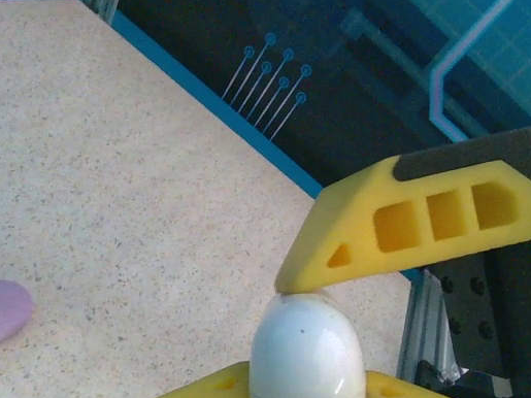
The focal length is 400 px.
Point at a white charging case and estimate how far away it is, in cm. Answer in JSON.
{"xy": [306, 378], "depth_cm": 6.4}
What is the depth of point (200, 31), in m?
0.654
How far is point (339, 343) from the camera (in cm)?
6.9
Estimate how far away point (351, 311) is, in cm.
54.9
